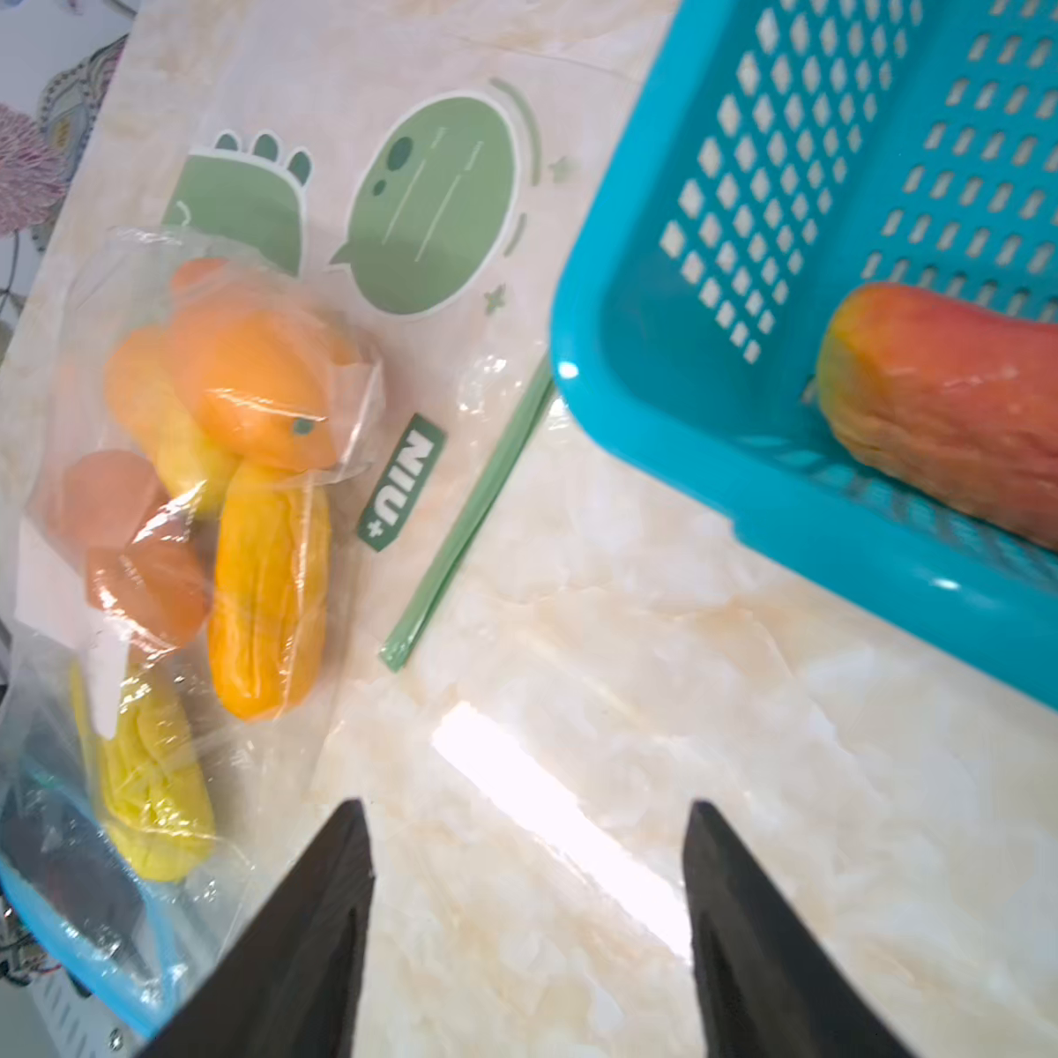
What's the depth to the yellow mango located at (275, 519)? 261 mm
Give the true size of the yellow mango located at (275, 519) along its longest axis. 103 mm
